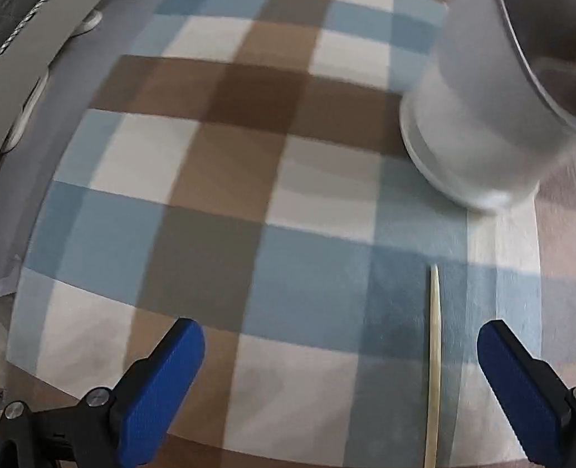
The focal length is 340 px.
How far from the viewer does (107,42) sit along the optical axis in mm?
754

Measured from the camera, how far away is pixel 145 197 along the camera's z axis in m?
0.20

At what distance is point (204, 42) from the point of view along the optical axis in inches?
10.17

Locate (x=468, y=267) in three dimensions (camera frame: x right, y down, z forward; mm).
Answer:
(111, 21, 192)

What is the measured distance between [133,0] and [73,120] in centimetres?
51.5

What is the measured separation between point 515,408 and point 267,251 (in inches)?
5.82

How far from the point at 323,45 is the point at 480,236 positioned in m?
0.20

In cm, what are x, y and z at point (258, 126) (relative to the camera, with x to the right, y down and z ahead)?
(-2.1, -7.3, 22.5)

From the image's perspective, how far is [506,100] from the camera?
0.397 ft

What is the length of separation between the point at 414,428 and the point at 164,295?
157 mm

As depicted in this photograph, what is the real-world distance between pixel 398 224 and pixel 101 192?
19.4 centimetres

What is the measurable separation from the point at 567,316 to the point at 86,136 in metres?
0.38

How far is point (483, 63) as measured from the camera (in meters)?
0.12

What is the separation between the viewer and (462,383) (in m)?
0.17

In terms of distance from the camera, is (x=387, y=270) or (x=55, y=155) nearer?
(x=387, y=270)

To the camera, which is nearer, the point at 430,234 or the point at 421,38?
the point at 430,234

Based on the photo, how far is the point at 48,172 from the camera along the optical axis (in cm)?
60.4

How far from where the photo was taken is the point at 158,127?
223 mm

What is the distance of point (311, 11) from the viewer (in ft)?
0.92

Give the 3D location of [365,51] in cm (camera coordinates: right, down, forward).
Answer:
(6.1, -15.7, 26.0)

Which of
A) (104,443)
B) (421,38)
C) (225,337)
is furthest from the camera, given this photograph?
(421,38)

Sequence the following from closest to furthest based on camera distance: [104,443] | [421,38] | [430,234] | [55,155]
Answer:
[104,443] → [430,234] → [421,38] → [55,155]

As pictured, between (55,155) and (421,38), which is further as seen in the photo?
(55,155)
